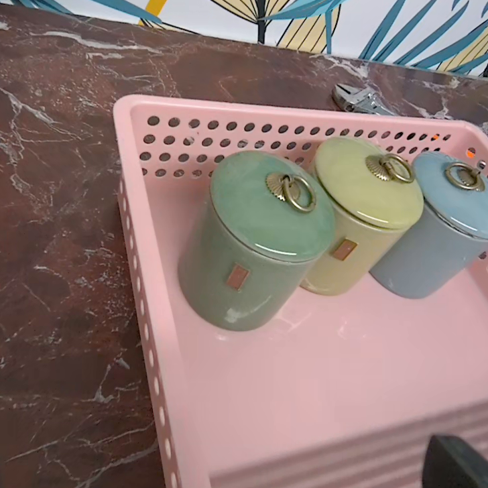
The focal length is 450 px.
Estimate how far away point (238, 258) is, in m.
0.25
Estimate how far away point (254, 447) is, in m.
0.26
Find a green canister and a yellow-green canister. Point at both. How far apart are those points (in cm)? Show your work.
Green canister: at (266, 226), depth ≈ 24.9 cm
Yellow-green canister: at (364, 178), depth ≈ 29.7 cm
Difference across the image ≈ 7.6 cm
Depth difference = 29.7 - 24.9 = 4.8 cm
Distance = √(difference across the image² + depth difference²) = √(7.6² + 4.8²) = 9.0 cm
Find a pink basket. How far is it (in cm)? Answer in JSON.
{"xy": [301, 410], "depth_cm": 28.6}
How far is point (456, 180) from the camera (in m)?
0.32
